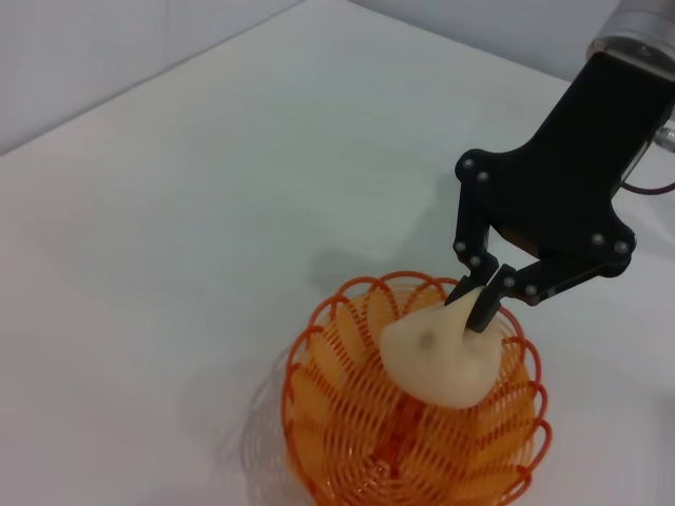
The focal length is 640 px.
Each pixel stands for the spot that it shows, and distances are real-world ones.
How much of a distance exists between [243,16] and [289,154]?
24.5cm

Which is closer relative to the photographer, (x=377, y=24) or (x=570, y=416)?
(x=570, y=416)

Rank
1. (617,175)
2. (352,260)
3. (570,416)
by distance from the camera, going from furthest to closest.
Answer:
(352,260)
(570,416)
(617,175)

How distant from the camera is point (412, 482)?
12.90 inches

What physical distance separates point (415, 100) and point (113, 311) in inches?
17.03

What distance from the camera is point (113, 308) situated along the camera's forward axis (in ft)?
1.269

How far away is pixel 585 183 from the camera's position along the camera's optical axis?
271 mm

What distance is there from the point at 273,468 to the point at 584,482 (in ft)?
0.583

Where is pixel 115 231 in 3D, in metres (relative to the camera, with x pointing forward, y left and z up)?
(0.438, 0.146, 0.017)

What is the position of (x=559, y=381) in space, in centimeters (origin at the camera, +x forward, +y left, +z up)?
(42.3, -15.0, -8.2)

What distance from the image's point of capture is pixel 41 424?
321mm

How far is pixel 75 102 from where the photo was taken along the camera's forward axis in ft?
1.734

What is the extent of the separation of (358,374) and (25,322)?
0.623 ft

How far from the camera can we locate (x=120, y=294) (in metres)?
0.397

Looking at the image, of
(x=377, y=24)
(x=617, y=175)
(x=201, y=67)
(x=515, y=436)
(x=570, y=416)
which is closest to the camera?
(x=617, y=175)

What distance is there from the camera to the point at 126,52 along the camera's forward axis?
0.559m

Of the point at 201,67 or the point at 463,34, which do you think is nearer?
the point at 201,67

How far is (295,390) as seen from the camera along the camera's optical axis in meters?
0.322

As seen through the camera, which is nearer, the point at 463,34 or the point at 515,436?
the point at 515,436

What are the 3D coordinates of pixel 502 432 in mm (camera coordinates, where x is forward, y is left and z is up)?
(341, -91, -93)

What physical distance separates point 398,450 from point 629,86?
0.207 metres

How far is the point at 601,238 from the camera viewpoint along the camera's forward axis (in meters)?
0.266

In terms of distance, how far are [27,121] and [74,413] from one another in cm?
26.0
